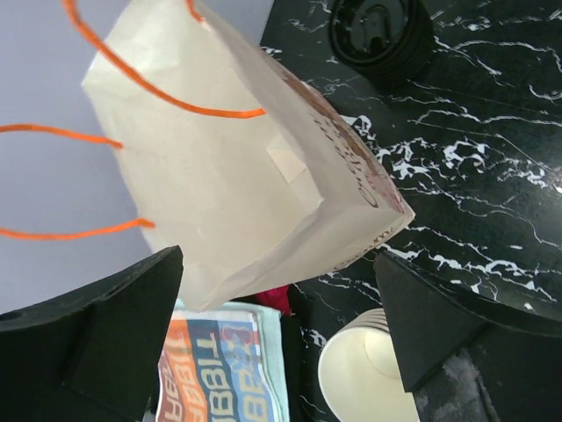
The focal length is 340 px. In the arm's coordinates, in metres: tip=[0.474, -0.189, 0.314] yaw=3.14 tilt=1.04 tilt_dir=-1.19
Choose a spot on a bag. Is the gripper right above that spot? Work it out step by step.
Bag: pixel (291, 167)
Spot straight below the gripper: (415, 245)
Error right in the image: about -0.163 m
Error up in the image: about 0.105 m
Image right, in the arm's axes = (cos(yaw), sin(yaw)) = (cos(3.14), sin(3.14)) = (-1.000, 0.002)
Image up, in the arm's axes = (-sin(yaw), cos(yaw)) = (-0.002, -1.000)
Move = error right * image right + error up * image up = -0.163 * (-1.000, 0.002) + 0.105 * (-0.002, -1.000) = (0.163, -0.105) m
New position = tip + move = (0.474, -0.189) + (0.163, -0.105) = (0.637, -0.294) m
Distance to move = sqrt(0.163^2 + (-0.105)^2) = 0.194 m
Lined up (within 0.02 m)? 0.194 >= 0.02, so no
